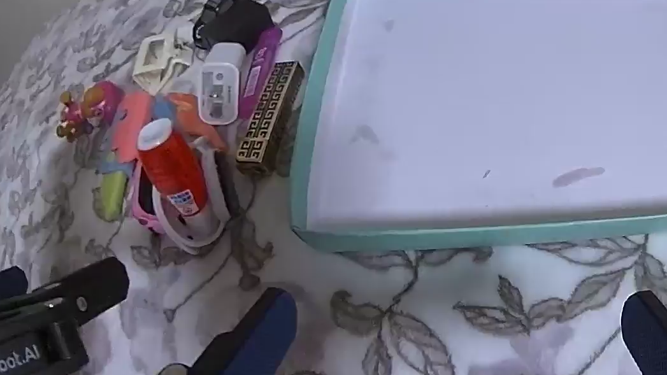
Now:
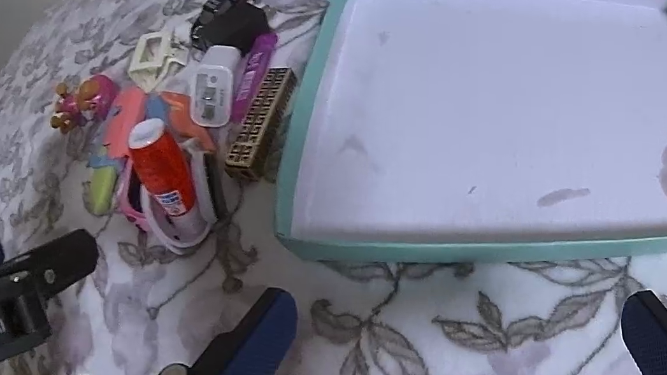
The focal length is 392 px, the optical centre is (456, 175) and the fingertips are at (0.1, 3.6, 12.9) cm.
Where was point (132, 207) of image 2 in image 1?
[144, 210]
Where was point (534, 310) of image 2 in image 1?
[554, 291]
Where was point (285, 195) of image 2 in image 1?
[299, 188]
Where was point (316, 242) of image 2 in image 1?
[332, 233]
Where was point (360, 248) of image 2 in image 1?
[377, 237]
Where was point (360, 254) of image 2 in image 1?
[377, 244]
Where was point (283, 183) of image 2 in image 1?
[296, 176]
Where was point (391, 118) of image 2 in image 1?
[401, 105]
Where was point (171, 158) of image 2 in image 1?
[181, 158]
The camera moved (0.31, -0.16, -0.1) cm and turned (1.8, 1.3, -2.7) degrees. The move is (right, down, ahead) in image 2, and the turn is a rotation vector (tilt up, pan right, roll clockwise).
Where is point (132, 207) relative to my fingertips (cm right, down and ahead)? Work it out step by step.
In image 1: (144, 210)
Lens distortion: too large to triangulate
Depth: about 18.3 cm
Right of the camera: about -20.4 cm
Down from the camera: about 2.0 cm
From the fingertips = (right, down, depth) - fingertips = (-20.4, 2.0, 18.3) - (0.1, 3.6, 12.9) = (-20.5, -1.6, 5.4) cm
If I closed now, would that point be between the fingertips? no
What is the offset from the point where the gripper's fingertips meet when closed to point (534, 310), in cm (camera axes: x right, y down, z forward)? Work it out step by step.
In image 1: (554, 291)
Lens distortion: small
With the camera's turn undone = (554, 291) rotated by (-1.8, -1.3, 2.7) degrees = (540, 308)
Shift in x = 540 - 534 = 6 px, too small to triangulate
Depth: about 17.8 cm
Right of the camera: about 3.7 cm
Down from the camera: about 6.5 cm
From the fingertips = (right, down, depth) - fingertips = (3.7, 6.5, 17.8) - (0.1, 3.6, 12.9) = (3.6, 2.9, 4.9) cm
If I closed now, would that point be between the fingertips? no
